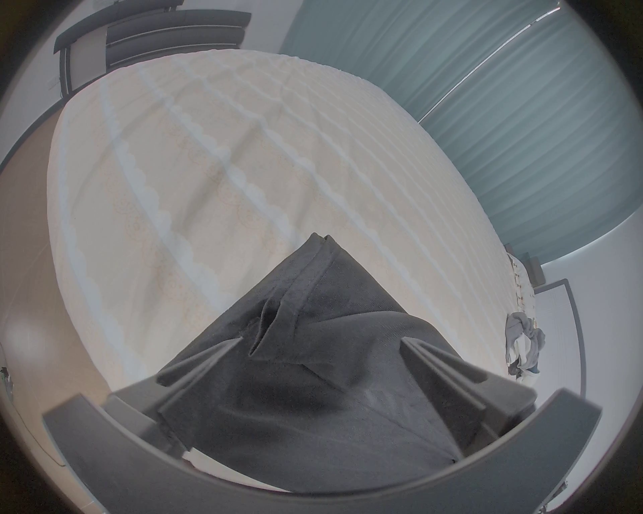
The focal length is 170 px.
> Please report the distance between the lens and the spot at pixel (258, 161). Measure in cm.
about 15.9 cm
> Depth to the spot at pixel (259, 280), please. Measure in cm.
about 12.3 cm
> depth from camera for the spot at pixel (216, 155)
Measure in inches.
about 5.3 in
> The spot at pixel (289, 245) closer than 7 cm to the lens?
no
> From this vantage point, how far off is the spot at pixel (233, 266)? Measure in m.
about 0.118 m
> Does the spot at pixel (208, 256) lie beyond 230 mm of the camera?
no
